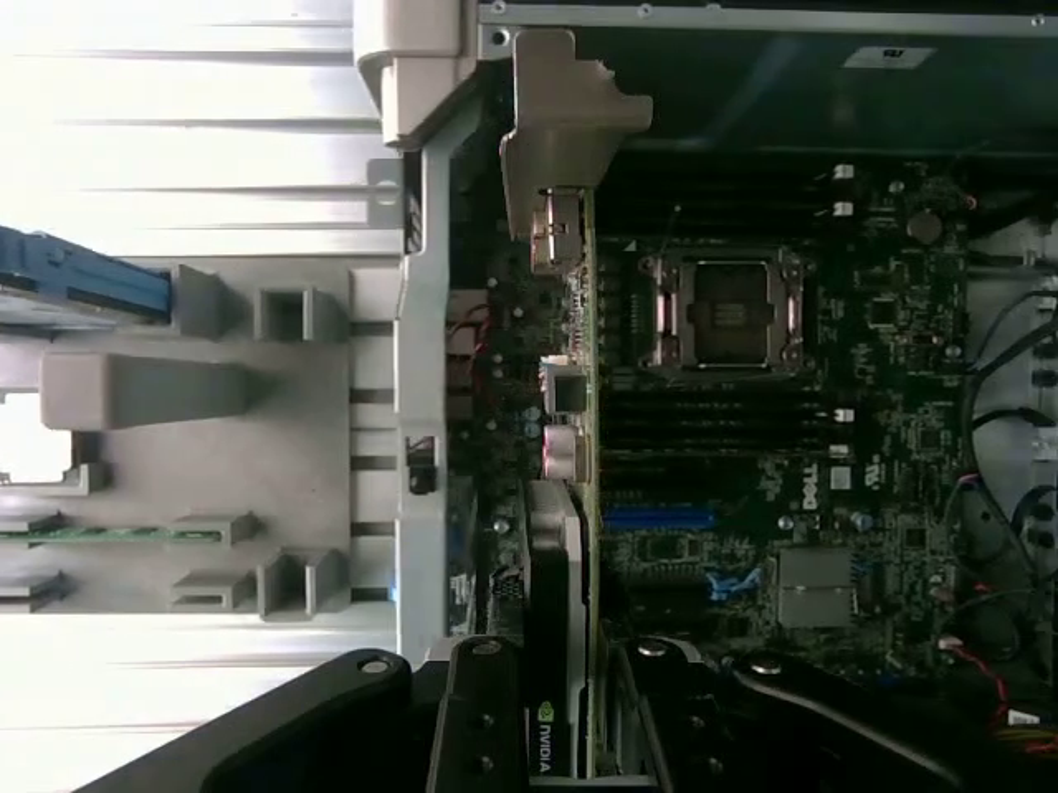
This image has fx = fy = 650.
A gripper closing on the CPU socket at <729, 304> needs an opening of about 3.3 inches.
